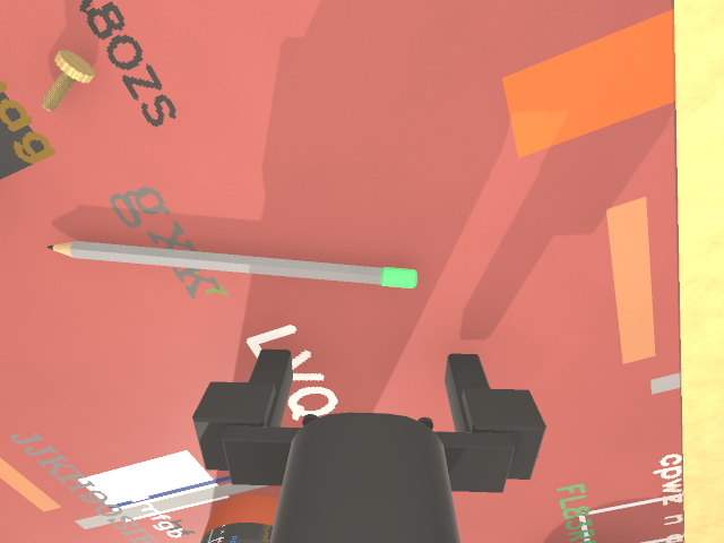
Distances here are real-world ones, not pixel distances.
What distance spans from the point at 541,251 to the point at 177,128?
136mm

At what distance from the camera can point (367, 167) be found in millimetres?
139

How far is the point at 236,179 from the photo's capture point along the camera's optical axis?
142 mm

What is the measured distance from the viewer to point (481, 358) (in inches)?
7.06

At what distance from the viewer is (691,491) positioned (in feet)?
5.007

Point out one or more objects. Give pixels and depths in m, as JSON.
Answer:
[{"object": "bolt", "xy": [67, 78], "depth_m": 0.121}, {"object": "pencil", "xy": [239, 264], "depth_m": 0.150}]

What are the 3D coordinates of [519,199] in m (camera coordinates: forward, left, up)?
(0.144, -0.056, 0.025)

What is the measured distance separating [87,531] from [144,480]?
71 mm

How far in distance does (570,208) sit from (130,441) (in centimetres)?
23.2

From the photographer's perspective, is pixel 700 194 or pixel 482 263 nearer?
pixel 482 263

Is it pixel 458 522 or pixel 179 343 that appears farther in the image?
pixel 458 522

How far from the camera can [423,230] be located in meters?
0.150

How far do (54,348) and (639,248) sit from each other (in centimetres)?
24.6

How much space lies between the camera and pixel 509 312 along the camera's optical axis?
16.7 centimetres

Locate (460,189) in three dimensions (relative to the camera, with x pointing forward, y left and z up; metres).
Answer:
(0.143, -0.035, 0.029)

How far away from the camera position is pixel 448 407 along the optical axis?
0.194 m

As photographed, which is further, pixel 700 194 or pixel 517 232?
pixel 700 194

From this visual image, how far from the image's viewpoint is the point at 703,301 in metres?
1.120
